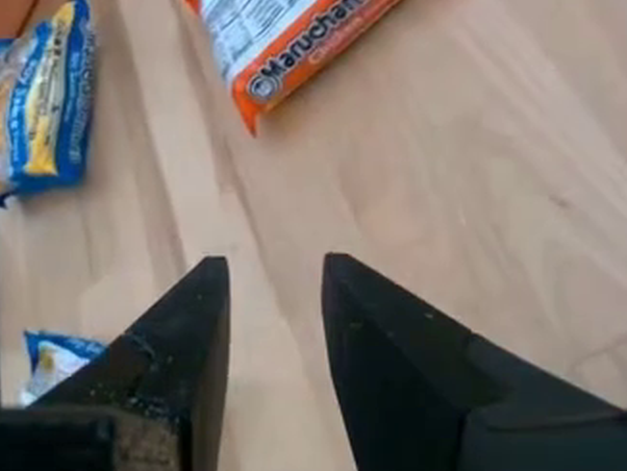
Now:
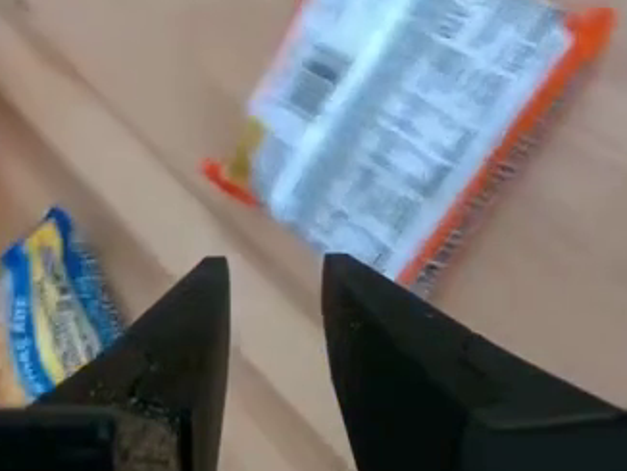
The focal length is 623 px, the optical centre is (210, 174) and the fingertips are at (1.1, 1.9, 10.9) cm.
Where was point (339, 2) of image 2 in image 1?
out of view
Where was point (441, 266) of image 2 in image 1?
[284, 68]
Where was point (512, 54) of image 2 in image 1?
out of view
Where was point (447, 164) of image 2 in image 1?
out of view
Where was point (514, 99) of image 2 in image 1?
out of view
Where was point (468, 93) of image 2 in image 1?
out of view
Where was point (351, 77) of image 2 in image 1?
out of view
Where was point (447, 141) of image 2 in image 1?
out of view
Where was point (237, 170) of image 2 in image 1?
out of view
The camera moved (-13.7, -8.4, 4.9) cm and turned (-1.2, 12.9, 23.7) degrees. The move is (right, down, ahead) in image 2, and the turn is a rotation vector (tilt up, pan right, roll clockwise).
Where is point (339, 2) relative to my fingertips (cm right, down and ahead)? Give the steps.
Match in image 1: out of view, so can't triangulate
Depth ~ 24.4 cm
Right of the camera = (x - centre x) * depth / focal length = (339 - 210) * 24.4 / 623 = 5.1 cm
Down from the camera = (y - centre y) * depth / focal length = (2 - 174) * 24.4 / 623 = -6.7 cm
From the fingertips = (right, down, depth) - fingertips = (5.1, -6.7, 24.4) - (1.1, 1.9, 10.9) = (4.0, -8.6, 13.5) cm
Is that point where the fingertips would close? no
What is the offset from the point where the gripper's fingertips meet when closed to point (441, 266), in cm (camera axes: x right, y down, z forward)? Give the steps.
Match in image 1: (284, 68)
Lens distortion: small
With the camera's turn undone = (284, 68) rotated by (1.2, -12.9, -23.7) degrees = (95, 62)
Disparity in x = 95 - 441 = -346 px
Pixels from centre = 95 - 210 = -115 px
Depth = (focal length * move right - pixels from centre * move ahead) / disparity = (623 * (-13.7) - (-115) * 4.9) / (-346) = (-8535.1 - (-563.5)) / (-346) = -7971.6 / (-346) = 23.0 cm
Right of the camera = (x - centre x) * depth / focal length = (441 - 210) * 23.0 / 623 = 8.5 cm
Down from the camera = (y - centre y) * depth / focal length = (266 - 174) * 23.0 / 623 = 3.4 cm
From the fingertips = (right, down, depth) - fingertips = (8.5, 3.4, 23.0) - (1.1, 1.9, 10.9) = (7.4, 1.5, 12.1) cm
Is that point where the fingertips would close? no
